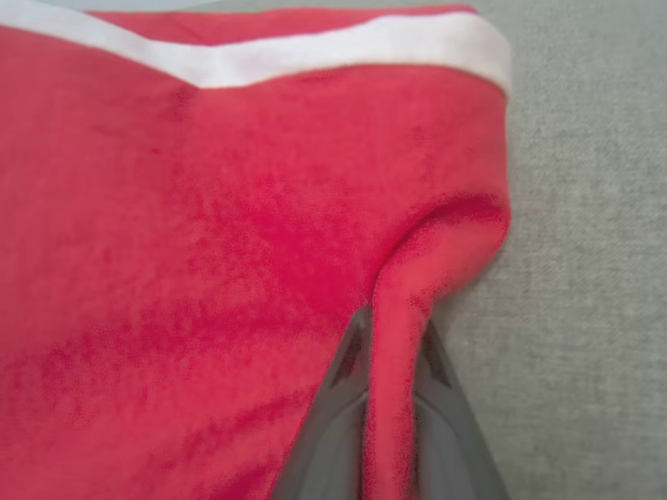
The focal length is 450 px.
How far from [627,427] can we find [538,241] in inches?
1.94

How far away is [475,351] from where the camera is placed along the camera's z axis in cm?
9.6

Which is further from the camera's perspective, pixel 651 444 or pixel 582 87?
pixel 582 87

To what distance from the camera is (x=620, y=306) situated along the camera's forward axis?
9.0cm

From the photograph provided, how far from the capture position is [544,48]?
0.161 metres

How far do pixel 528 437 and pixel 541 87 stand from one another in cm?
11.6

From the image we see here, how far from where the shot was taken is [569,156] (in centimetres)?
12.2

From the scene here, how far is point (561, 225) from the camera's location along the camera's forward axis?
10.9 cm

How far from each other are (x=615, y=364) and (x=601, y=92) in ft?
0.305

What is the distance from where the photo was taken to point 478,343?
0.097 meters

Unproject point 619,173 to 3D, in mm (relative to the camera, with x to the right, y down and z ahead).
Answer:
(75, -21, 112)

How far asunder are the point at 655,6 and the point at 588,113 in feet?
0.223

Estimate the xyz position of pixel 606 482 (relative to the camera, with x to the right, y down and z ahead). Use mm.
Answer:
(49, 42, 71)

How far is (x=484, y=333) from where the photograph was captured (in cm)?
9.8

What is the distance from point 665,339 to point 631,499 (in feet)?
0.111

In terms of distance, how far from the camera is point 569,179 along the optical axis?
0.385 feet

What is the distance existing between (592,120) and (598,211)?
3.7 centimetres

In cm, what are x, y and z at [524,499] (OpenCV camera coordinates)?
(3.5, 4.6, 7.4)

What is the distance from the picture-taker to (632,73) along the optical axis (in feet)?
0.446
